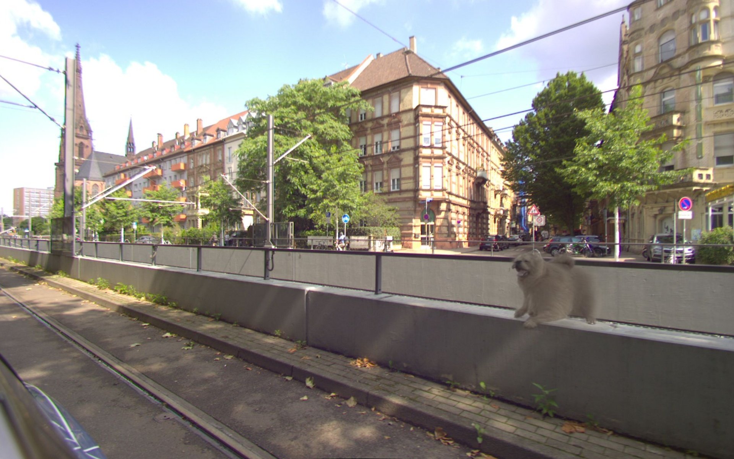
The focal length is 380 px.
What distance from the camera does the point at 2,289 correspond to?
10.9 meters

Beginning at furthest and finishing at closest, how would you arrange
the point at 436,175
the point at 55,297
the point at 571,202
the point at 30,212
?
1. the point at 30,212
2. the point at 571,202
3. the point at 436,175
4. the point at 55,297

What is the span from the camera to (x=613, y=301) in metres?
9.17

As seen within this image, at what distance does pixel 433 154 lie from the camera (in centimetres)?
3467

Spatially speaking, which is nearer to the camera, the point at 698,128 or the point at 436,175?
the point at 698,128

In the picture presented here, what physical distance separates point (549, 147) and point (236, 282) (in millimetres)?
33772

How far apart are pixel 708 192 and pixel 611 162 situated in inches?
394

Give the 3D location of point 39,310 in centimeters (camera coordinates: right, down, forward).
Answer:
(-647, 160, 768)

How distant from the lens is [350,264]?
14.8 m

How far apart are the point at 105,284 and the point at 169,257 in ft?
57.5

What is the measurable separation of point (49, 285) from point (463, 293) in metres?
12.1

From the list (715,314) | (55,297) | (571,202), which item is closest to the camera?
(715,314)

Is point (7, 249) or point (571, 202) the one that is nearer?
point (7, 249)

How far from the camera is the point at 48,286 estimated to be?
35.7 ft

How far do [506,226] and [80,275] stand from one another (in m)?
68.9

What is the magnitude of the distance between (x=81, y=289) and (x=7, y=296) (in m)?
1.79

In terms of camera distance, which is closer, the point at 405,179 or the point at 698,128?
the point at 698,128

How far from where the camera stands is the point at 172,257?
2525 centimetres

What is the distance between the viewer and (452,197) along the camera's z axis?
38.0 m

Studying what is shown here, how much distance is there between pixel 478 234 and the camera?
49.9 meters

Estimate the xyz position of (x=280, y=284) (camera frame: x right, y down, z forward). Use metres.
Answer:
(-3.76, 2.53, 17.63)

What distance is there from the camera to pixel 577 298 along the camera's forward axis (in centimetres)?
966

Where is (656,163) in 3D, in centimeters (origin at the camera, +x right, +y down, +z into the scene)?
(1230, -259, 1585)
